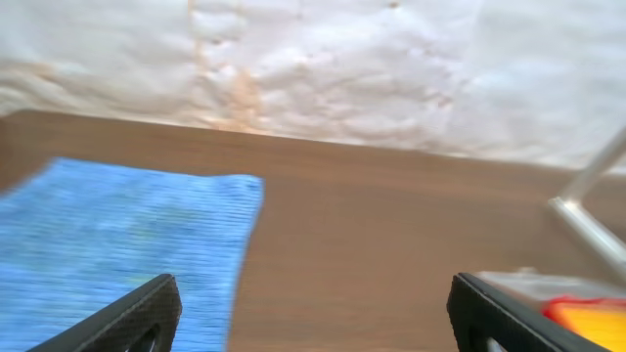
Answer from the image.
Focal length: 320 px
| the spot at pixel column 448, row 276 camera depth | 35.0 centimetres |
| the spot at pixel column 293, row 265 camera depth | 33.8 centimetres |
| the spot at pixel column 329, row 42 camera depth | 55.5 centimetres |
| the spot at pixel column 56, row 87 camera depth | 59.9 centimetres |
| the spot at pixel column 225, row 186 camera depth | 44.3 centimetres |
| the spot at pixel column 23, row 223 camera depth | 34.3 centimetres |
